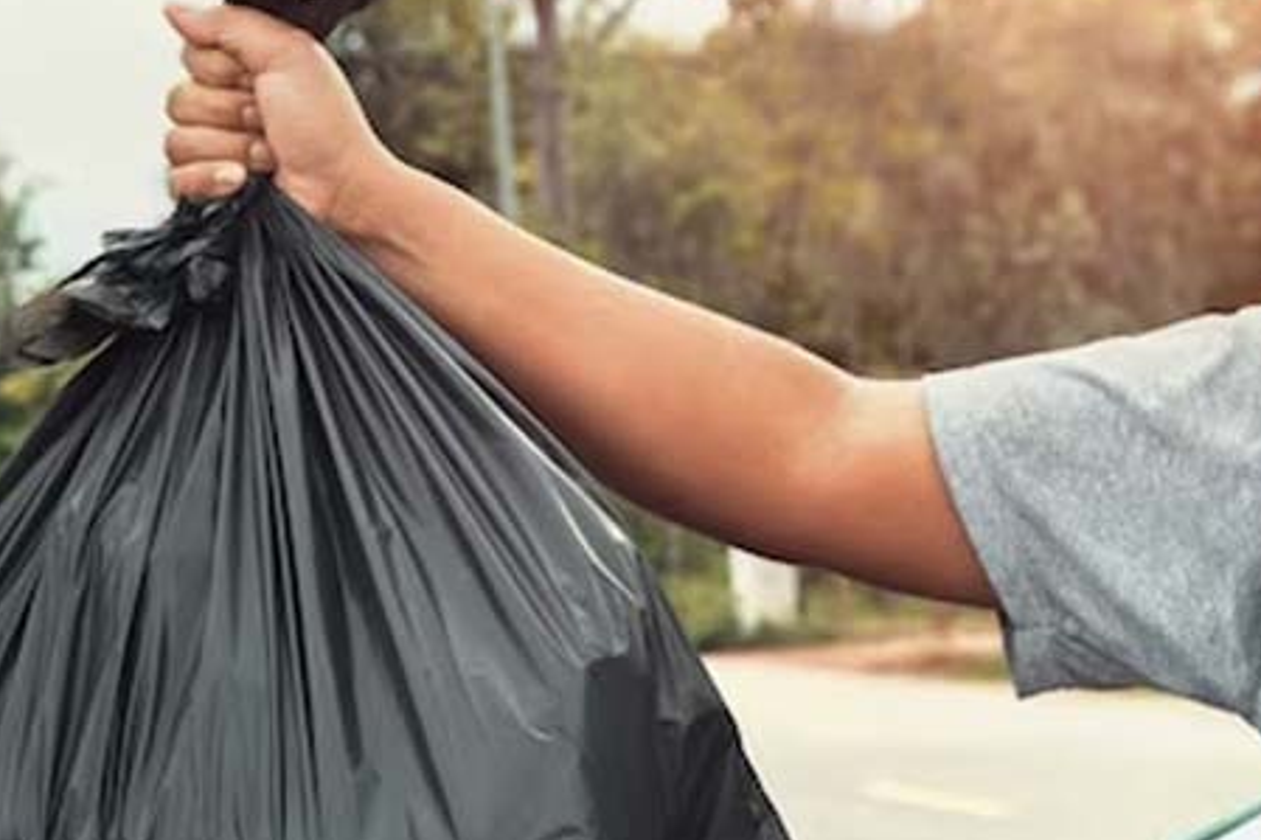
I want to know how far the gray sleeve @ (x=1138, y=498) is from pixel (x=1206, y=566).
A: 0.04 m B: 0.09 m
A

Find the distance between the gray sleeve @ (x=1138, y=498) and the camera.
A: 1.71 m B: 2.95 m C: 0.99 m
A

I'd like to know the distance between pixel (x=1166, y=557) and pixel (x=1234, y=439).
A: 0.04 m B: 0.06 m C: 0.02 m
B

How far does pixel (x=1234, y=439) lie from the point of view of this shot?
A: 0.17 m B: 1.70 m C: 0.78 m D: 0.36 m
B

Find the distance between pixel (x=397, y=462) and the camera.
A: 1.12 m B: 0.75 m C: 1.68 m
C

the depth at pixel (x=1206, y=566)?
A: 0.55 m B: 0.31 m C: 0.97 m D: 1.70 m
D

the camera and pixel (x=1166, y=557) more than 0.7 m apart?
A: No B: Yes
B

